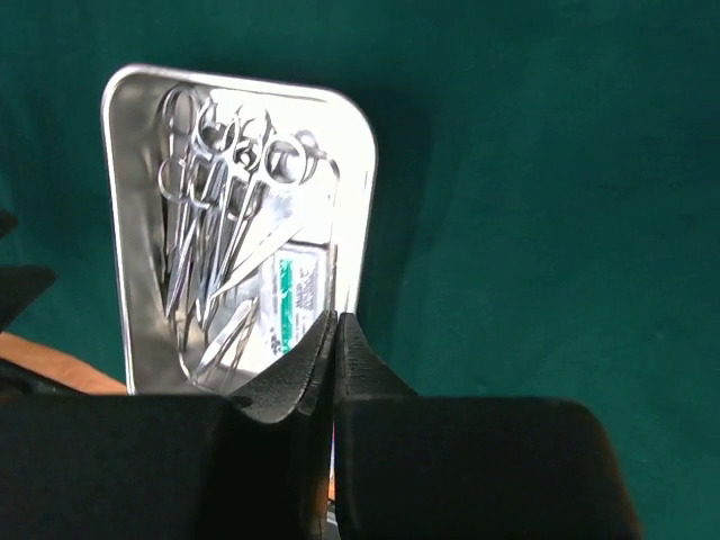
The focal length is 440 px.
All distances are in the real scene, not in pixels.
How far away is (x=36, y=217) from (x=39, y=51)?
126 mm

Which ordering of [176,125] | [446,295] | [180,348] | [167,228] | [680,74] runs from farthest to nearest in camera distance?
[180,348]
[167,228]
[176,125]
[446,295]
[680,74]

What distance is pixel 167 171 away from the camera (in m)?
0.286

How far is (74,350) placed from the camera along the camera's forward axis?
1.256 ft

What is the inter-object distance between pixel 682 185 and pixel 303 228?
0.630 ft

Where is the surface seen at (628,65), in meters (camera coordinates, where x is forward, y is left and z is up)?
(0.183, -0.115, 0.085)

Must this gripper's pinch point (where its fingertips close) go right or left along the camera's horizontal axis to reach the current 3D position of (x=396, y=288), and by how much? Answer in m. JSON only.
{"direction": "right", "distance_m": 0.030}

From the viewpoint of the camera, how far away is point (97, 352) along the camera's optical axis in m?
0.373

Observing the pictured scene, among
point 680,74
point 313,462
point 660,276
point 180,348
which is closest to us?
point 313,462

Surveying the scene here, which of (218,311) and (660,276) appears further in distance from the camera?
(218,311)

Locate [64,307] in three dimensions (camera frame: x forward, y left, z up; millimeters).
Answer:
(369, 249, -35)

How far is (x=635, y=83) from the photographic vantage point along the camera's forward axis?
0.185 meters

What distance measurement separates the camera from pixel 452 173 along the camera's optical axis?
0.224 metres

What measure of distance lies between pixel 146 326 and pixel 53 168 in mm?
139

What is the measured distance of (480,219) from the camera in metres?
0.226

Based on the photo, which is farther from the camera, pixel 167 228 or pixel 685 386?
pixel 167 228

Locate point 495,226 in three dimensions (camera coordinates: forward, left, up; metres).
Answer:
(0.225, -0.071, 0.021)

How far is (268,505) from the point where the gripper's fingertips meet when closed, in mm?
98

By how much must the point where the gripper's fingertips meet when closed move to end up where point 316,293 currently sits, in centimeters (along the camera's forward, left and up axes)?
(13.0, 1.9, 0.3)

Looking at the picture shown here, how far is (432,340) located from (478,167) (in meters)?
0.103

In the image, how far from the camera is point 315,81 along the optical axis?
23.5cm

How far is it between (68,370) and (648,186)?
47.2 cm

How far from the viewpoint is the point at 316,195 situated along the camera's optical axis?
0.257 m

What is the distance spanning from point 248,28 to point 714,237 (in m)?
0.253

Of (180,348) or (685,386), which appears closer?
(685,386)

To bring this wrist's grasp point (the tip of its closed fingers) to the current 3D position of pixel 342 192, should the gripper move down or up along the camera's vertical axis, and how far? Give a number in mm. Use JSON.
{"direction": "up", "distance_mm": 62}

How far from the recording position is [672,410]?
0.224 metres
